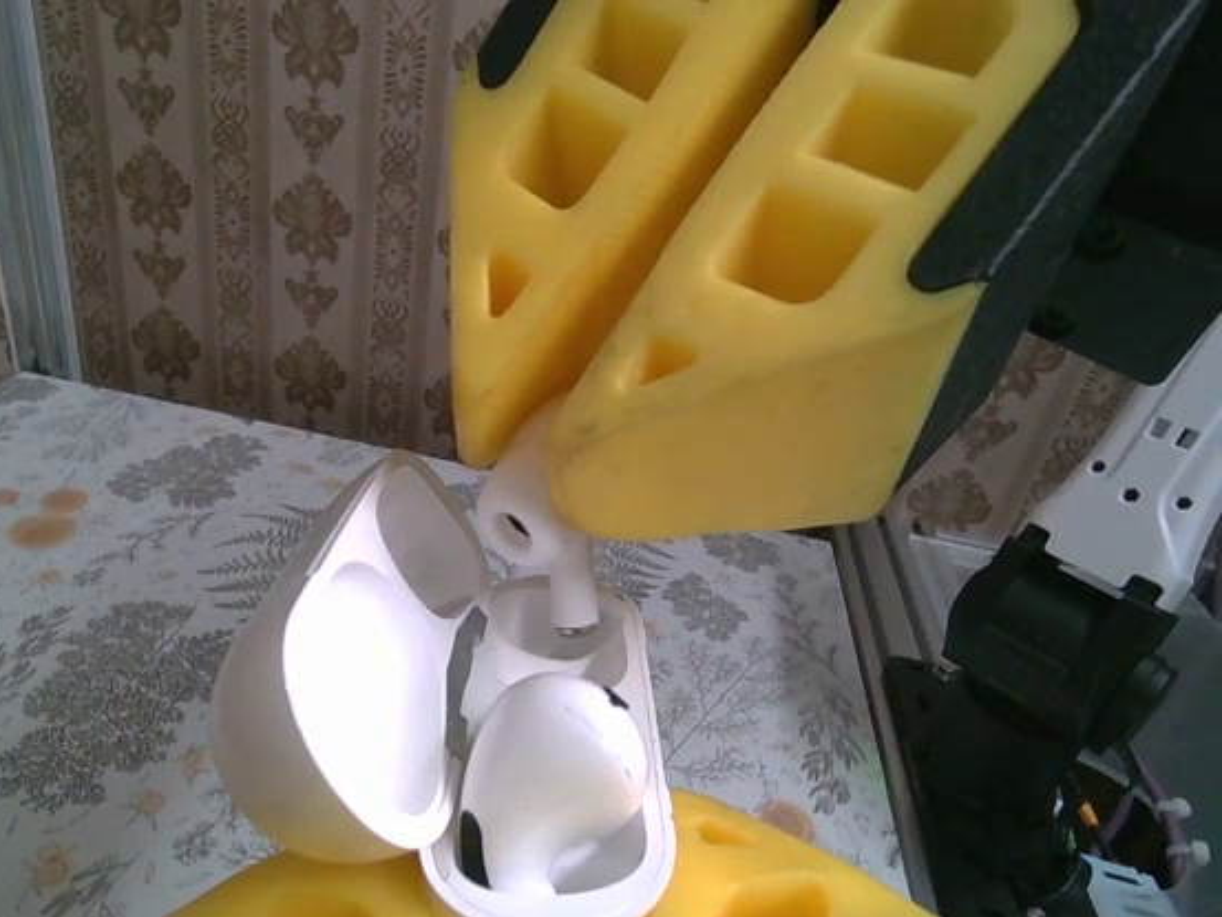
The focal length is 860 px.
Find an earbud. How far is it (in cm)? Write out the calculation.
Position in the image: (555, 772)
Edges: (471, 757), (629, 820)
Apparent size = √((629 − 471)² + (820 − 757)²) = 170 px
Physical size ≈ 1.4 cm
Distance = focal length × physical size / apparent size = 860 × 1.4 / 170 = 7.1 cm
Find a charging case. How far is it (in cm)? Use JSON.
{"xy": [354, 690], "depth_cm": 6.8}
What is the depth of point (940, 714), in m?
0.472
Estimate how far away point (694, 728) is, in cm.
48.0
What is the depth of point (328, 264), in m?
0.720
